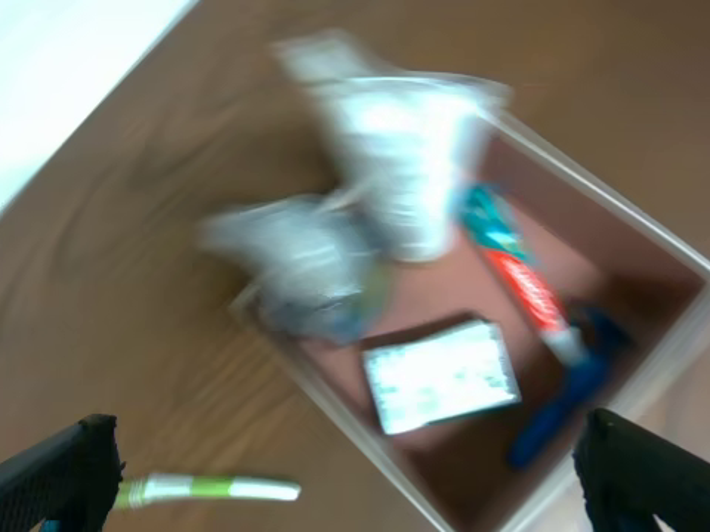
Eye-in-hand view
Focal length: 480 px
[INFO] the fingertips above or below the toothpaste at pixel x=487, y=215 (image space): Below.
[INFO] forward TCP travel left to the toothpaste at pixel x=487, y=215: 0.261 meters.
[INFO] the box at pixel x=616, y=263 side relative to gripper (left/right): Right.
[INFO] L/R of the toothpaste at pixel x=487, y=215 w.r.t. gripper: Right.
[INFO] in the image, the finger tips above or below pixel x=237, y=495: Above.
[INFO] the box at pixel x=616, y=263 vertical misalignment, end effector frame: 0.062 meters down.
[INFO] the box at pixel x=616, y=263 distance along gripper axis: 0.210 meters.
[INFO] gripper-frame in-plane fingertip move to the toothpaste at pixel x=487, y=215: 0.109 meters to the right, then 0.048 meters down.
